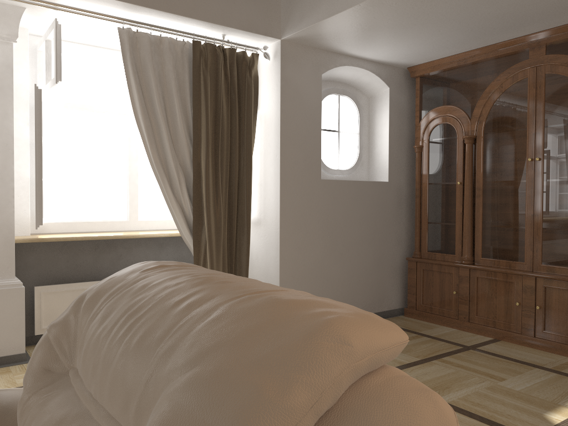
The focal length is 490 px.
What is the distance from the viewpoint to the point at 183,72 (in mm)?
3505

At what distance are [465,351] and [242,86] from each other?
2524 millimetres

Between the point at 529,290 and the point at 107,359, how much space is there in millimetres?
3429

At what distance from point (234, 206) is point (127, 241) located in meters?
1.00

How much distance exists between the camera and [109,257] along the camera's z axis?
3936 millimetres

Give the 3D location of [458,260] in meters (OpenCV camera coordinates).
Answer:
(1.48, 0.40, 4.17)

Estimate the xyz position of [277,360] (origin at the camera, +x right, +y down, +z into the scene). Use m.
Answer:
(-0.01, 0.21, 0.70)

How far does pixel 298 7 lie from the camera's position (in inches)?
141

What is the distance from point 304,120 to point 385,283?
5.56 feet

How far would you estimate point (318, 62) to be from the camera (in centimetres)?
399

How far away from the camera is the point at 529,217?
367cm

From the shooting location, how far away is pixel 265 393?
0.66 m

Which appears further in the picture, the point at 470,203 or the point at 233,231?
the point at 470,203

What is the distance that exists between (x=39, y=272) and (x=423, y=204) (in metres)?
3.22

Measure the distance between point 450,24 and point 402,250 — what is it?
6.78ft

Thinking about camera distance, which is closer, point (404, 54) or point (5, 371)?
point (5, 371)

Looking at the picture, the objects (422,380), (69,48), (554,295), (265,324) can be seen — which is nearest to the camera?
(265,324)

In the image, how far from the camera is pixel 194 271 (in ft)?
4.01

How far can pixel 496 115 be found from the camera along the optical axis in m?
3.88

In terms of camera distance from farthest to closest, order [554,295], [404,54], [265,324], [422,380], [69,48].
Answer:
[404,54] → [69,48] → [554,295] → [422,380] → [265,324]

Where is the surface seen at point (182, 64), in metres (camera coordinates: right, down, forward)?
(-0.72, -1.06, 3.50)

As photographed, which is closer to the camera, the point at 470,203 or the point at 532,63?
the point at 532,63

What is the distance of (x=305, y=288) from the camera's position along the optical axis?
13.0 feet
